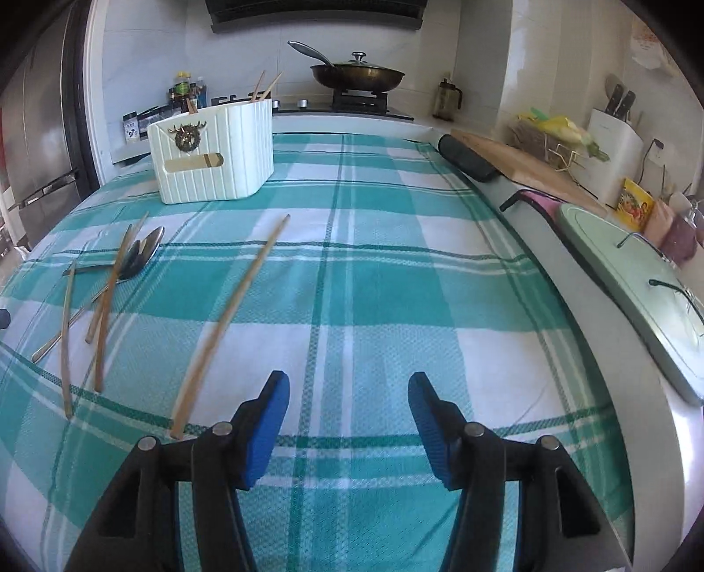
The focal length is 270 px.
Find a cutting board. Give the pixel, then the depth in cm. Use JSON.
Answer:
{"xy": [524, 163], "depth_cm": 32.0}

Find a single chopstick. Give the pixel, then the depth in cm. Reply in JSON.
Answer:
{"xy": [226, 316], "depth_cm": 17.8}

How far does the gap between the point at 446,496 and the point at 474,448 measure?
0.225ft

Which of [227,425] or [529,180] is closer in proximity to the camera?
[227,425]

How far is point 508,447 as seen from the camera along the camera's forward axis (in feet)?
0.21

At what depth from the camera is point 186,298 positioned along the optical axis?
0.19 meters

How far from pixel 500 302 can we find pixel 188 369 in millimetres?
239

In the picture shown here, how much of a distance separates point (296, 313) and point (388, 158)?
427 millimetres

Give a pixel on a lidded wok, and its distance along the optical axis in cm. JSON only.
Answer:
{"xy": [357, 75], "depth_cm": 59.8}

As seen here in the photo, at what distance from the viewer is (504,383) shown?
151mm

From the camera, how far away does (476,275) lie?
22.6 centimetres

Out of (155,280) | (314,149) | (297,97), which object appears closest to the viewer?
(155,280)

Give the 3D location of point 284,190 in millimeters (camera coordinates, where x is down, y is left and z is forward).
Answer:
(-153, 85, 333)

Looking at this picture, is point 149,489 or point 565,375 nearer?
point 149,489

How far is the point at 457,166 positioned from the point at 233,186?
37.4cm

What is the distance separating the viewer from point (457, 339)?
0.17 m

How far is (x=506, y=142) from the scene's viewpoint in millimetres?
619

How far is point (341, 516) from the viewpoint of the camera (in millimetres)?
98

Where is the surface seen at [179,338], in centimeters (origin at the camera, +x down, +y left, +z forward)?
(2.3, 11.6, 16.1)

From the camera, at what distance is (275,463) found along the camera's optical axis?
0.377 feet
